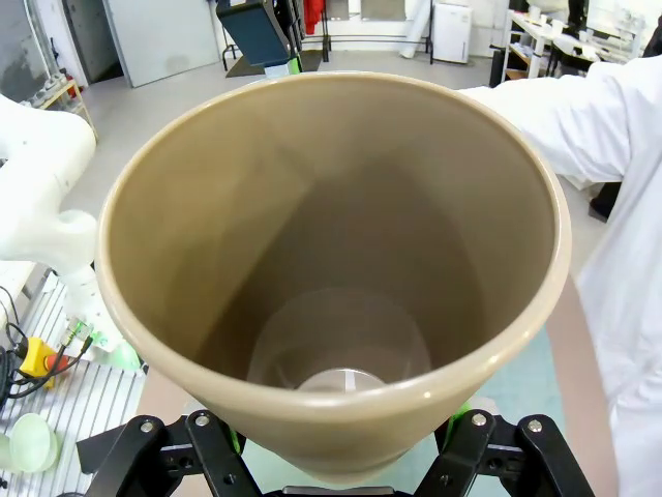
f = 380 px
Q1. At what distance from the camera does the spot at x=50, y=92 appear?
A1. 208.5 cm

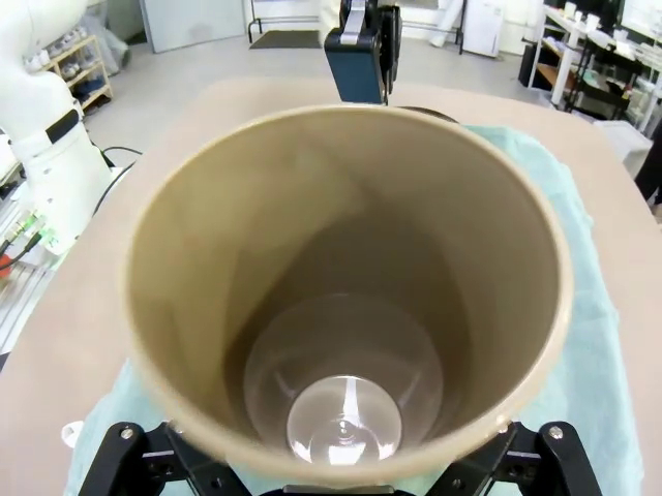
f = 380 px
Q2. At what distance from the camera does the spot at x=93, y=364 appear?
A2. 22.0 cm

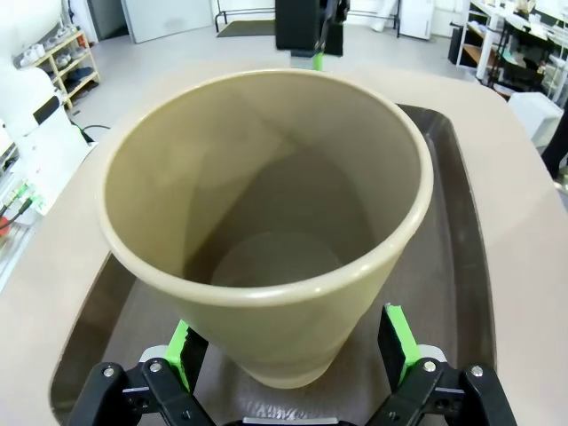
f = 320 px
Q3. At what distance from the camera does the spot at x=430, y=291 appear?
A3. 22.3 cm

